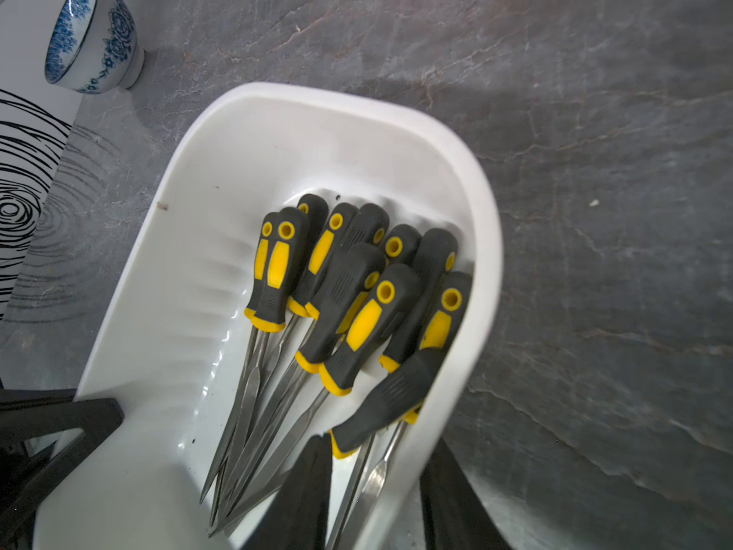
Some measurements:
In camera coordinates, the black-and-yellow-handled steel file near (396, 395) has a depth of 11.1 cm.
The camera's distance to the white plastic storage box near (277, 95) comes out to 11.9 cm.
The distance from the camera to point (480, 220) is 7.3 cm.
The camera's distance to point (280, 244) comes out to 15.2 cm.
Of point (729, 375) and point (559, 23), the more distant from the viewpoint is point (559, 23).
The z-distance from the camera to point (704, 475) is 9.2 cm.
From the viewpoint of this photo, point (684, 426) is 9.6 cm away.
